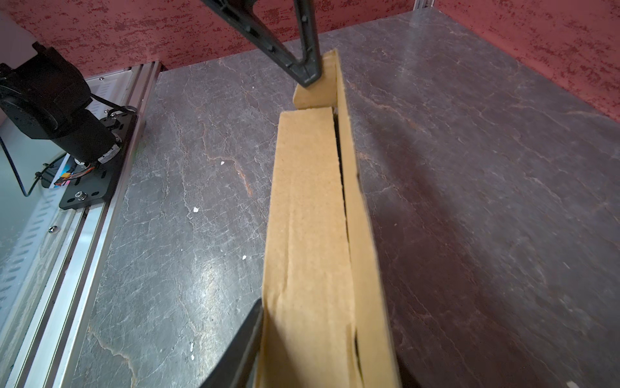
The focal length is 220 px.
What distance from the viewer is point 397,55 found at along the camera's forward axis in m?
0.456

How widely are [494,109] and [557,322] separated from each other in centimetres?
28.1

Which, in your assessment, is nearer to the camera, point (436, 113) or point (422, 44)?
point (436, 113)

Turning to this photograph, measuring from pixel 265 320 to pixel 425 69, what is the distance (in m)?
0.490

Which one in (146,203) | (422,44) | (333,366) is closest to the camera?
(333,366)

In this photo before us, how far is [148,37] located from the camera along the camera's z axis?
1.725ft

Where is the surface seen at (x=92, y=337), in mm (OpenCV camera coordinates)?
(-223, 146, 227)

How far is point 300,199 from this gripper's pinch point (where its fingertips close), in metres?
0.048

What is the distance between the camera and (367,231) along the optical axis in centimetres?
7.8

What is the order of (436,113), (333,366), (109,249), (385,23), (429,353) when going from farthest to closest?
(385,23)
(436,113)
(109,249)
(429,353)
(333,366)

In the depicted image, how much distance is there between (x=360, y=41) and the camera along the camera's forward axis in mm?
502

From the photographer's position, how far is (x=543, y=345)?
0.185 m

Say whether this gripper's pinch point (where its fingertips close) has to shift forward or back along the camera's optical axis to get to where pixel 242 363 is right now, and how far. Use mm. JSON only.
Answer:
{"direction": "back", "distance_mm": 36}

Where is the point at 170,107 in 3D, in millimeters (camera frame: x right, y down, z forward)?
(-275, -153, 441)

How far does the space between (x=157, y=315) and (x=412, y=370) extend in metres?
0.254

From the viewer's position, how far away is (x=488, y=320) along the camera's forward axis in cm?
19.9

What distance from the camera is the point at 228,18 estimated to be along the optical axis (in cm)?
12.4

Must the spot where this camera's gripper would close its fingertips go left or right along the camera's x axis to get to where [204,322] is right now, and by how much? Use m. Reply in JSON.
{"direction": "left", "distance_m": 0.103}

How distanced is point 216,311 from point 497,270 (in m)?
0.289

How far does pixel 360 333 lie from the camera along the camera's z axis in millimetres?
67

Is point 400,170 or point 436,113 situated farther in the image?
point 436,113

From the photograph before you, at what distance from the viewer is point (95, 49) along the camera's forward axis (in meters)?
0.519

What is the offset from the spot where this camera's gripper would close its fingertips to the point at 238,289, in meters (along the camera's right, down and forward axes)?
(-0.073, 0.053, 0.143)

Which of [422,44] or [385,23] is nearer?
[422,44]

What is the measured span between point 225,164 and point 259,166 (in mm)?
55

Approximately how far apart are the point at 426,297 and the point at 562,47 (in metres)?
0.468

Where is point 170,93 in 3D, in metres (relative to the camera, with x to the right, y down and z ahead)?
(-0.292, -0.189, 0.468)
